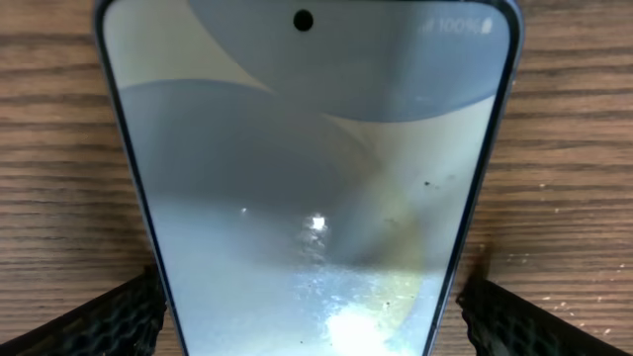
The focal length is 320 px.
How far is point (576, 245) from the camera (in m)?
0.087
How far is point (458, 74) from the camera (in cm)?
6.3
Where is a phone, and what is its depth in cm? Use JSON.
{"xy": [309, 109], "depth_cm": 6.6}
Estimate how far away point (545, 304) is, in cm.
9.7
